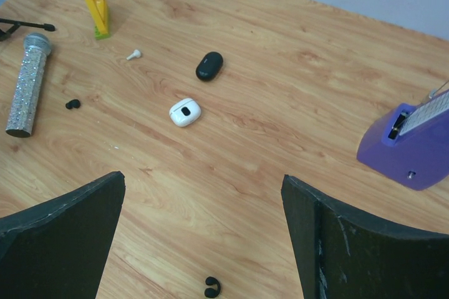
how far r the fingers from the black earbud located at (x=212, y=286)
28.6 cm
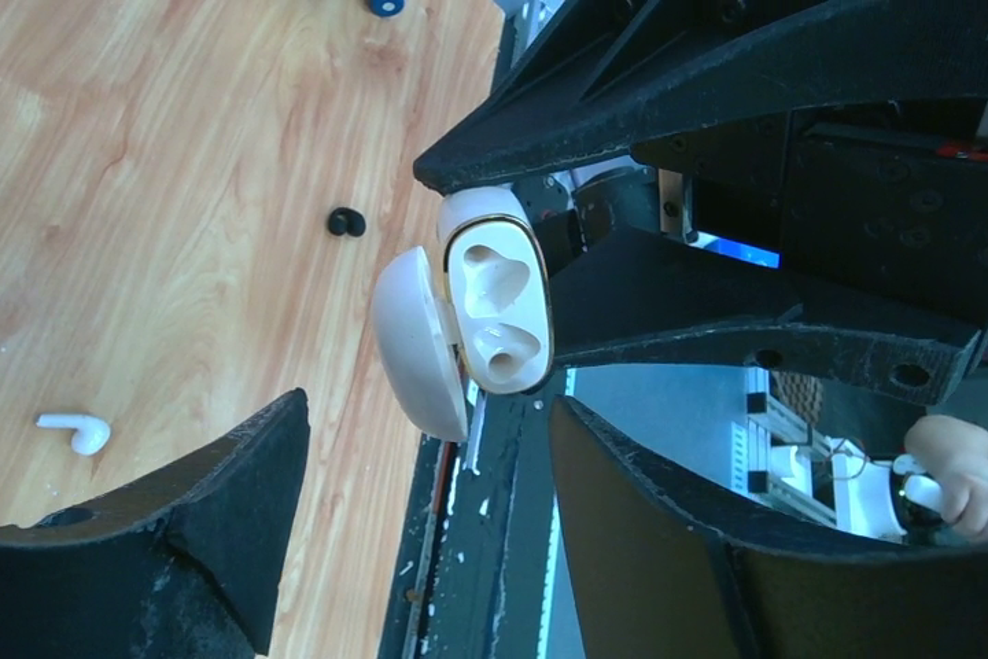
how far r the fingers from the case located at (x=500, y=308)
3.5 cm
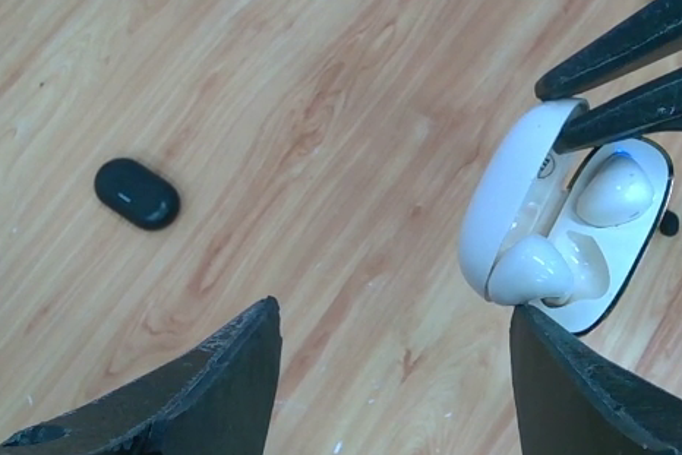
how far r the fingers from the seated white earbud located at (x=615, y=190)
5.8 cm
